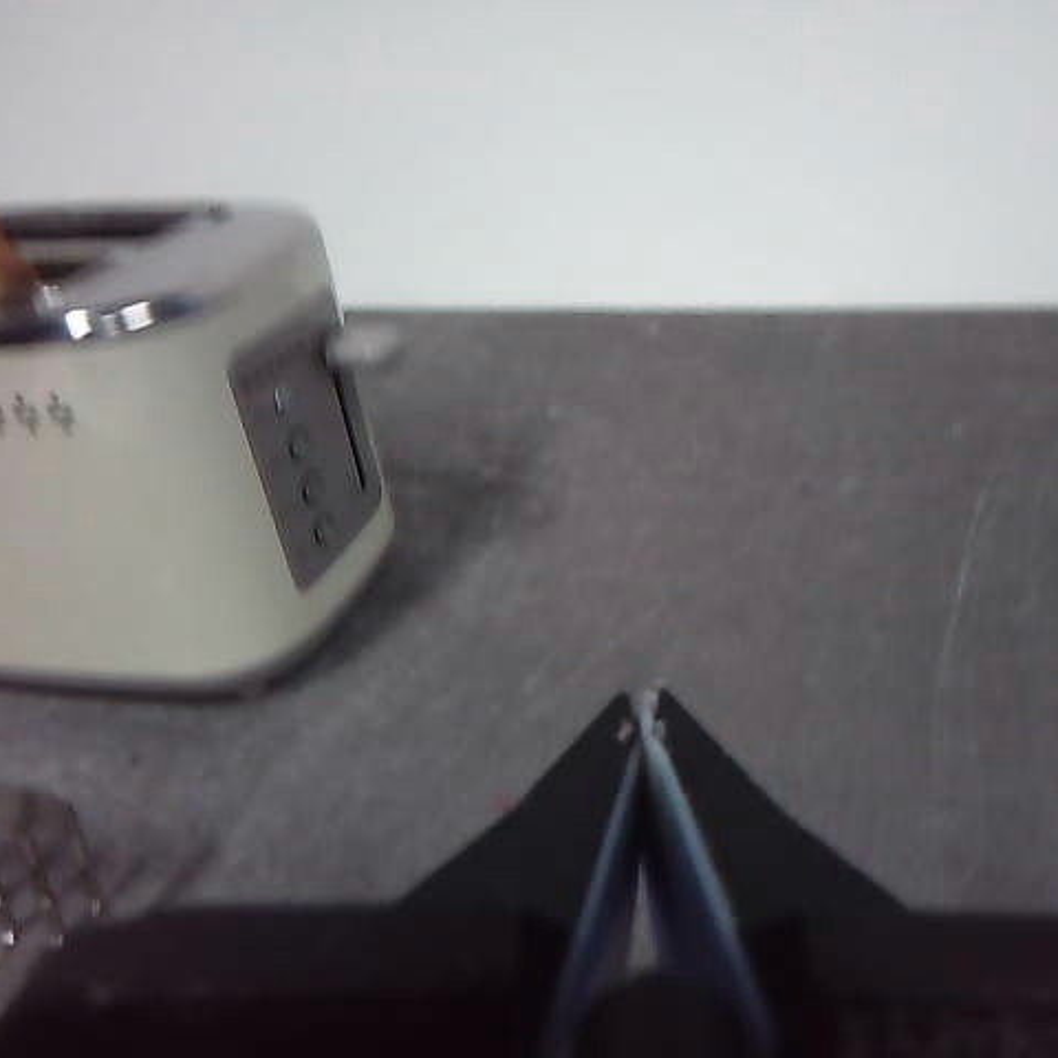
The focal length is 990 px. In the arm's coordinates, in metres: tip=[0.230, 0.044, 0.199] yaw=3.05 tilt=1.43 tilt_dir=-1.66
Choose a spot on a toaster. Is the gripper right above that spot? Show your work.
Toaster: pixel (131, 441)
Spot straight below the gripper: below the image
Error right in the image ~ -0.180 m
Error up in the image ~ 0.226 m
Image right, in the arm's axes = (cos(yaw), sin(yaw)) = (cos(3.05), sin(3.05)) = (-0.996, 0.091)
Image up, in the arm's axes = (-sin(yaw), cos(yaw)) = (-0.091, -0.996)
Move = error right * image right + error up * image up = -0.180 * (-0.996, 0.091) + 0.226 * (-0.091, -0.996) = (0.159, -0.241) m
Goal = tip + move = (0.230, 0.044) + (0.159, -0.241) = (0.389, -0.197) m
Distance to move = sqrt(0.159**2 + (-0.241)**2) = 0.289 m
Lined up (within 0.02 m)? 0.289 >= 0.02, so no
